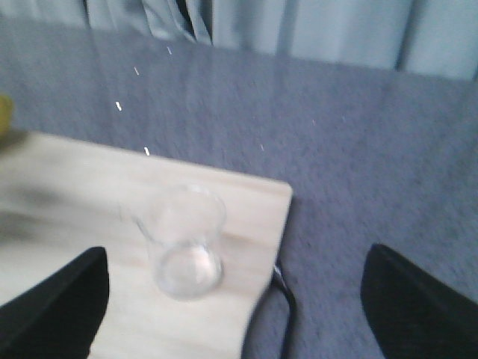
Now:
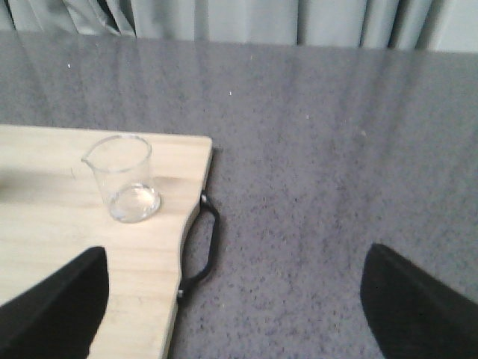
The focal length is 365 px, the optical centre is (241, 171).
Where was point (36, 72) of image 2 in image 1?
[102, 76]
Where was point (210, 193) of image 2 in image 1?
[283, 262]
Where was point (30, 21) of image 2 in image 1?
[104, 18]
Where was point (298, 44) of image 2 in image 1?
[398, 70]
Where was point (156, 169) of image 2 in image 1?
[219, 220]
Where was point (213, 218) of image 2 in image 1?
[285, 304]
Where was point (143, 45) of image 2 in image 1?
[219, 55]
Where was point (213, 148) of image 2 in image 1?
[292, 198]
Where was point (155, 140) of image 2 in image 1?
[223, 179]
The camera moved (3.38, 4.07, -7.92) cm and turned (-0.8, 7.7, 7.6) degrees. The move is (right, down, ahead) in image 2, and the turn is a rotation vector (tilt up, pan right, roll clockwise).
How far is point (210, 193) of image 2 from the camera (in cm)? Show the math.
Match in image 1: (283, 262)
Lens distortion: small
Without the rotation = (283, 262) rotated by (0.8, -7.7, -7.6) degrees = (245, 253)
Parallax in y = 253 - 193 = 60 px
Pixels from centre = 253 - 171 = 82 px
Depth = (focal length × move down - pixels from centre × move ahead) / parallax = (365 × 4.07 - 82 × (-7.92)) / 60 = (1485.55 - (-649.44)) / 60 = 2134.99 / 60 = 35.6 cm
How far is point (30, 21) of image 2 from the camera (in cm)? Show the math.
Match in image 1: (104, 18)
Lens distortion: small
Without the rotation = (104, 18) rotated by (0.8, -7.7, -7.6) degrees = (22, 26)
Parallax in x = 22 - 30 = -8 px, too small to triangulate
Depth by eye ≈ 67.4 cm
